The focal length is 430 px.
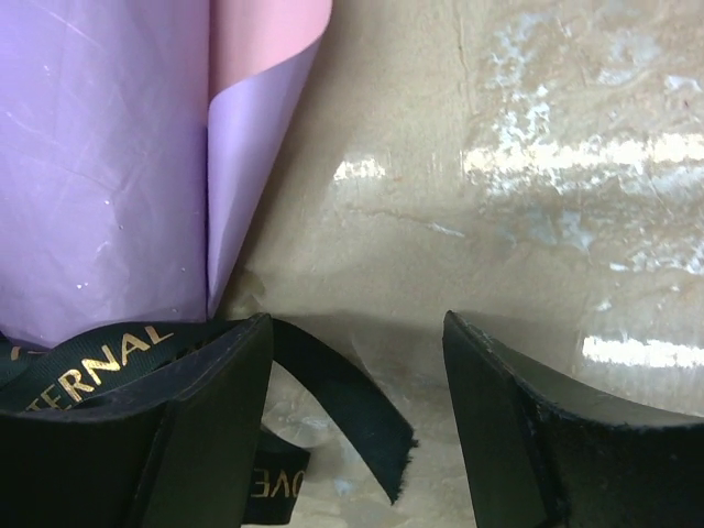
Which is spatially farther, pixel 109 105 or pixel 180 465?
pixel 109 105

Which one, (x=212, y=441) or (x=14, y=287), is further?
(x=14, y=287)

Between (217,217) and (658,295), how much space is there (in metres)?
0.145

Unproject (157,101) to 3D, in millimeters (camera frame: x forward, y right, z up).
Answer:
(137, -65, 54)

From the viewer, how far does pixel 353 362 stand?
16.7 centimetres

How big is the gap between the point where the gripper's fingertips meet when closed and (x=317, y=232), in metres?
0.039

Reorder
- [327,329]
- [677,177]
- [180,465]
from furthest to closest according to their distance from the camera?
[327,329] → [677,177] → [180,465]

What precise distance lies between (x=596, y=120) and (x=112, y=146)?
14.8 centimetres

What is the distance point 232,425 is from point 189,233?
76 millimetres

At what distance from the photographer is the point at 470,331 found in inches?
4.80

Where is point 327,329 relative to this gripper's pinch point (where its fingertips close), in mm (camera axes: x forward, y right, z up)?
(19, -12, -5)

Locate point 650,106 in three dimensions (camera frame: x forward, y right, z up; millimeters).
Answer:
(124, 84, 48)

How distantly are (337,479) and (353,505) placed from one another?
1.2 centimetres

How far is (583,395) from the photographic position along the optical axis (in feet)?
0.254

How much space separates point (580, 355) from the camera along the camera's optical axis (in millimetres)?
138

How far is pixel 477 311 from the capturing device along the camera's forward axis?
148 mm

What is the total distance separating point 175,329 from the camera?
0.496 feet

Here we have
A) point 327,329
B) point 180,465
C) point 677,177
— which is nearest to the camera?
point 180,465

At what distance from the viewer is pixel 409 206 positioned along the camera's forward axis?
15.2 centimetres

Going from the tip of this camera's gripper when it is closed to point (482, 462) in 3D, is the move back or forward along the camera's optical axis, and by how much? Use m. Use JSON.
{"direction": "back", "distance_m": 0.047}

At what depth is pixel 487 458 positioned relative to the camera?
9.7cm

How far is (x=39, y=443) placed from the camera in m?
0.045

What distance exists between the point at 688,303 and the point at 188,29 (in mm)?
178

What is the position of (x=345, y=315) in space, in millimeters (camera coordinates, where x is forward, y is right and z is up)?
(165, -6, -17)

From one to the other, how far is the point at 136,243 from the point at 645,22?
0.551ft

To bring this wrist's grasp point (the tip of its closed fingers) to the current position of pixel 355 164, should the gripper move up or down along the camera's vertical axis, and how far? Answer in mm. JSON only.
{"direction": "up", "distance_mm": 56}

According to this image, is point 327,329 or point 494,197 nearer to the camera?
point 494,197
